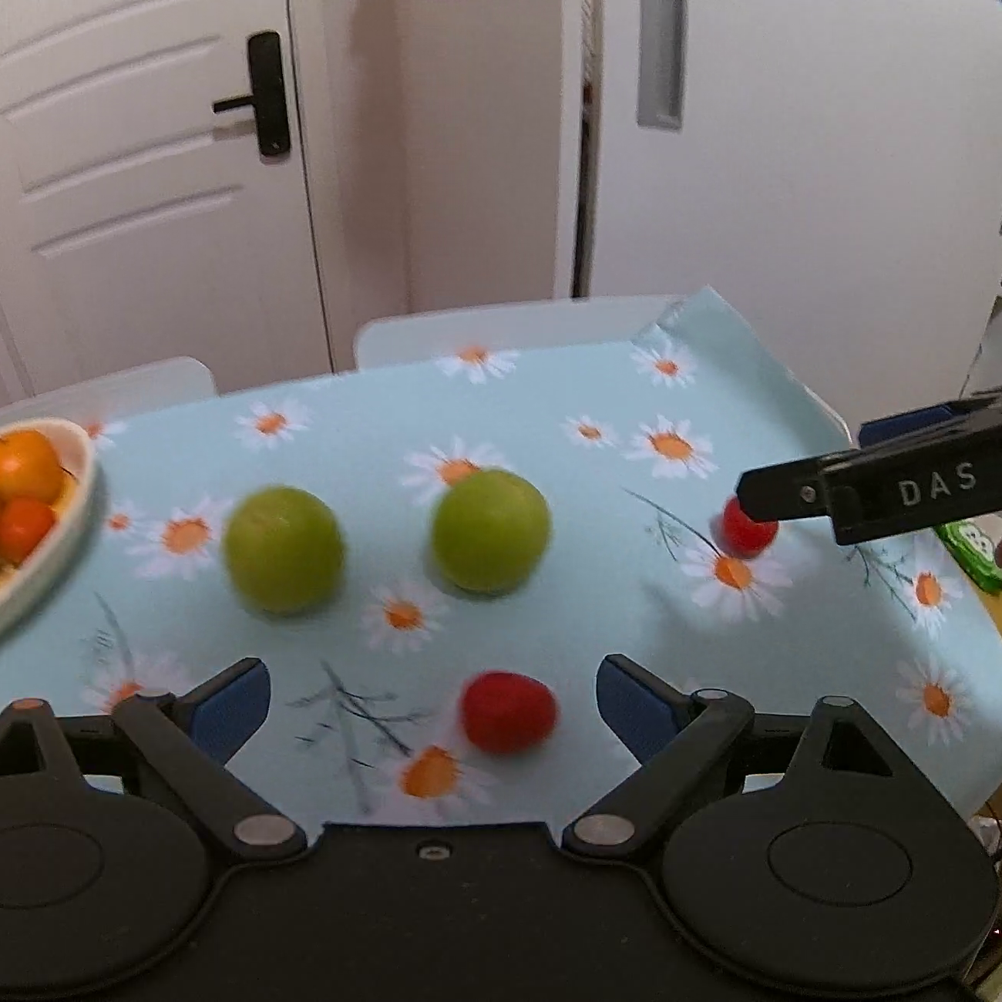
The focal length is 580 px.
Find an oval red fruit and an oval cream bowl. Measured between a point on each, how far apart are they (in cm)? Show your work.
Oval red fruit: at (509, 711), depth ≈ 19.1 cm
Oval cream bowl: at (33, 579), depth ≈ 23.6 cm
Offset across the image ≈ 22.9 cm
Depth offset = 23.6 - 19.1 = 4.5 cm
Total distance = √(offset across the image² + depth offset²) = √(22.9² + 4.5²) = 23.3 cm
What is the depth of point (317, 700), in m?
0.221
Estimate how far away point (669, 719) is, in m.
0.103
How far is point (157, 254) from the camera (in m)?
1.011
